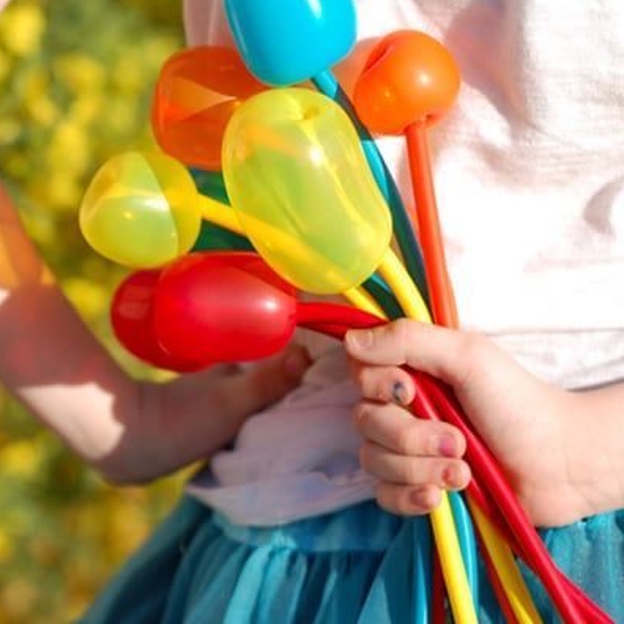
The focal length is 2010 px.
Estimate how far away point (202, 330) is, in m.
0.672
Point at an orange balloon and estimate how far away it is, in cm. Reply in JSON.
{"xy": [199, 103], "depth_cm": 70.2}
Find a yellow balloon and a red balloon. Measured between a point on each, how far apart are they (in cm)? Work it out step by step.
Yellow balloon: pixel (304, 189), depth ≈ 63.4 cm
Red balloon: pixel (224, 308), depth ≈ 66.9 cm
Difference across the image ≈ 4.6 cm
Depth difference = 66.9 − 63.4 = 3.5 cm
Straight-line distance = √(difference across the image² + depth difference²) = √(4.6² + 3.5²) = 5.8 cm
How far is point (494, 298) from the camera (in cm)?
71.8
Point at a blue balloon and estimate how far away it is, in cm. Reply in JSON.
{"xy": [290, 11], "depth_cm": 65.2}
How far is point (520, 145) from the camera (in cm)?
70.6
